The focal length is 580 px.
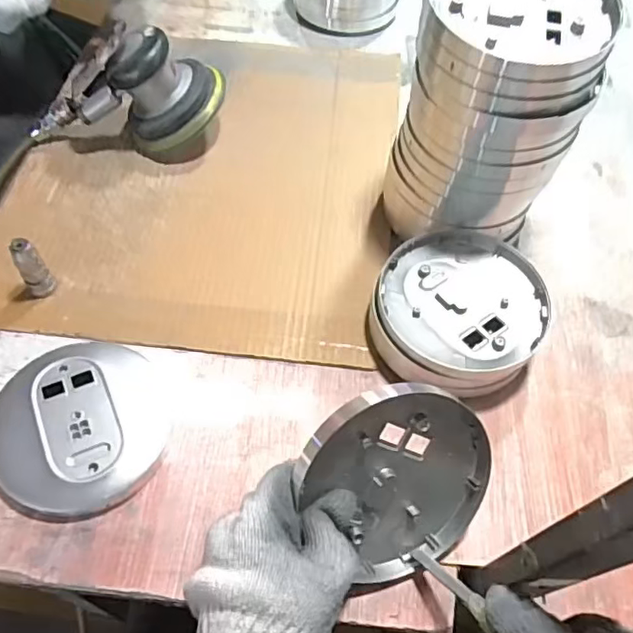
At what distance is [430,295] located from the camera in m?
0.485

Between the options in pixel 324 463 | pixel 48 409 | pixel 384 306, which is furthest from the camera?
pixel 384 306

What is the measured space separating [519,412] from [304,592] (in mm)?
240

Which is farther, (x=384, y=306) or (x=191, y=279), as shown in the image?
(x=191, y=279)

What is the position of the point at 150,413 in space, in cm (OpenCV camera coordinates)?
(-12.7, 7.4, 43.1)

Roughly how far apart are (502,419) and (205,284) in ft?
0.919

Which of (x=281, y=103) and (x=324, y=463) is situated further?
(x=281, y=103)

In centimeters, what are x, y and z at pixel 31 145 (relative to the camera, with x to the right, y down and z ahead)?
(-29.4, -17.6, 59.2)

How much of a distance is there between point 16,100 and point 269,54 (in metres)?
0.328

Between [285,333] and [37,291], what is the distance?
8.54 inches

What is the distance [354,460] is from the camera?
364mm

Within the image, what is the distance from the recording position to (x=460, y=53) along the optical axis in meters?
0.417

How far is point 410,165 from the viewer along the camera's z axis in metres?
0.507

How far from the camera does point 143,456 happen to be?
0.414 meters

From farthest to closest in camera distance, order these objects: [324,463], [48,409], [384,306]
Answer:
1. [384,306]
2. [48,409]
3. [324,463]

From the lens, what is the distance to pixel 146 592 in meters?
0.375

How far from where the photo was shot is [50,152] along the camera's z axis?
0.589 meters

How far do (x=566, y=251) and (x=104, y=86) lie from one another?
47.1 cm

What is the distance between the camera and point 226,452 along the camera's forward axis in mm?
432

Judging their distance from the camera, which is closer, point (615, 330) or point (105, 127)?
point (615, 330)

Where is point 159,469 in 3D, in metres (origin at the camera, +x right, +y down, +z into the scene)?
(-0.117, 0.113, 0.418)

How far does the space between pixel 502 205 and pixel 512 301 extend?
0.284ft

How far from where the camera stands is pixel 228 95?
0.660 metres
